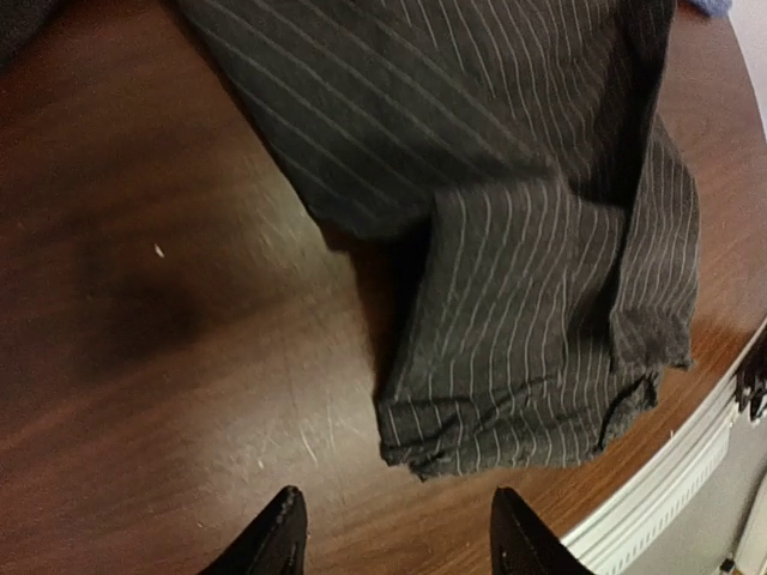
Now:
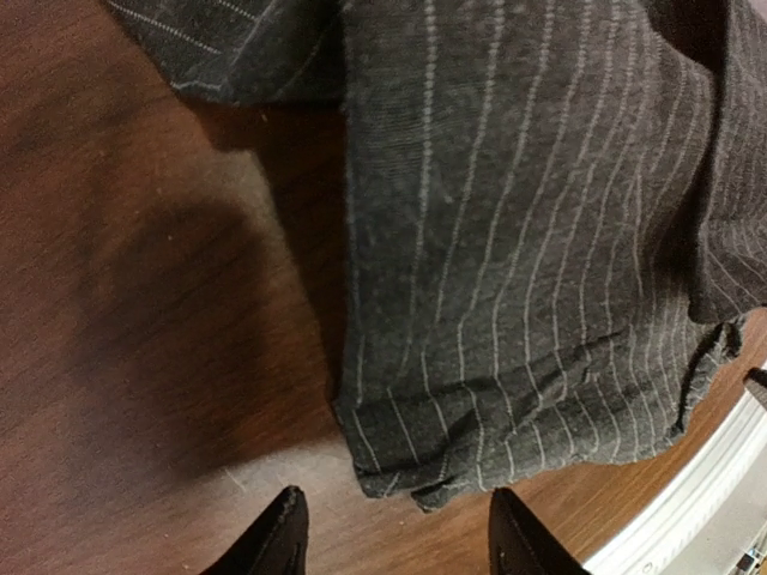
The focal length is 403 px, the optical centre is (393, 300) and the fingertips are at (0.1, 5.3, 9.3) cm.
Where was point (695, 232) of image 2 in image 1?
[608, 314]
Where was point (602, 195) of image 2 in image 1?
[538, 292]
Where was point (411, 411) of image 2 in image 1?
[421, 410]
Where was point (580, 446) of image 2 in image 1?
[523, 447]
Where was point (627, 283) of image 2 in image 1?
[557, 345]
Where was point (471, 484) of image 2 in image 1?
[452, 463]
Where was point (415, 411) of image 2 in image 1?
[423, 410]
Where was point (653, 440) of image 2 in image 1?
[578, 452]
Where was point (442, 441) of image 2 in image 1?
[438, 430]
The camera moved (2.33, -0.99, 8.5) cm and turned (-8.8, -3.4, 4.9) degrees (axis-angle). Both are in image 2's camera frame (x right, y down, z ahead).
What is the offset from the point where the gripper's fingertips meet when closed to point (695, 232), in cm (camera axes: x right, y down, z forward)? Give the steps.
In image 1: (608, 314)
Lens distortion: too large to triangulate
Depth ≈ 12.6 cm
Right of the camera ≈ 11.8 cm
Down from the camera ≈ -2.6 cm
From the fingertips = (right, down, depth) - fingertips = (11.8, -2.6, 12.6) - (0.1, 5.3, 9.3) = (11.7, -7.9, 3.3) cm
Between the fingers? no
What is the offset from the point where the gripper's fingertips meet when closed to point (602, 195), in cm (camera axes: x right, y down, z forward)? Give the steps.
In image 1: (538, 292)
Lens distortion: too large to triangulate
Depth ≈ 10.1 cm
Right of the camera ≈ 5.9 cm
Down from the camera ≈ -2.9 cm
From the fingertips = (right, down, depth) - fingertips = (5.9, -2.9, 10.1) - (0.1, 5.3, 9.3) = (5.8, -8.2, 0.8) cm
Between the fingers? no
